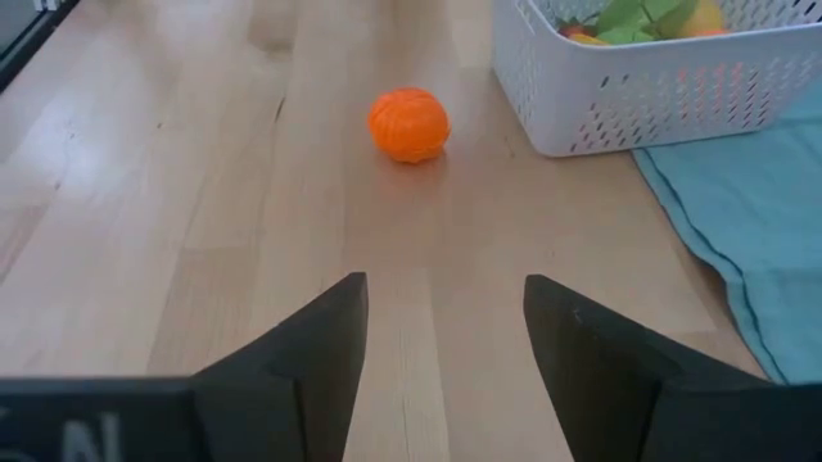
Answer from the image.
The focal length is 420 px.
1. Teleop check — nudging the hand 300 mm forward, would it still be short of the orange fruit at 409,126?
No
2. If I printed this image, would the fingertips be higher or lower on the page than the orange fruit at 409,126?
Lower.
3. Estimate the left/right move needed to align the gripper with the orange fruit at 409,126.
11 mm left.
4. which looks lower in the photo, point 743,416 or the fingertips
Point 743,416.
